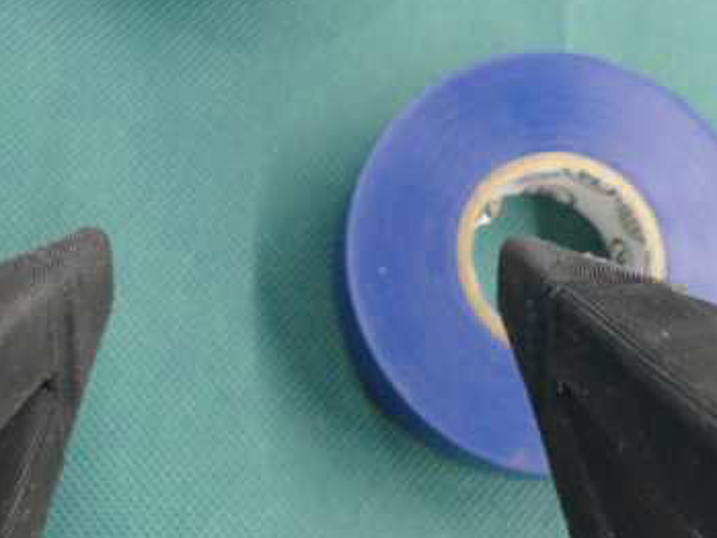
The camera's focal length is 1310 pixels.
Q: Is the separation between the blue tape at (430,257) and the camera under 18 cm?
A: nope
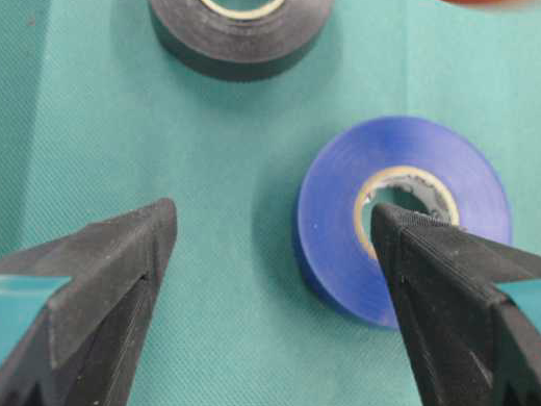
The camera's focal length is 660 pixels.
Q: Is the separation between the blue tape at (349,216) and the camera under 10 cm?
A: nope
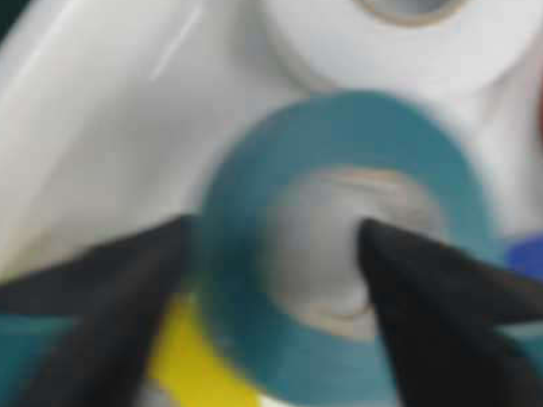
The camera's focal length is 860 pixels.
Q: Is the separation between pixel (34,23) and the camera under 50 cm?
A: yep
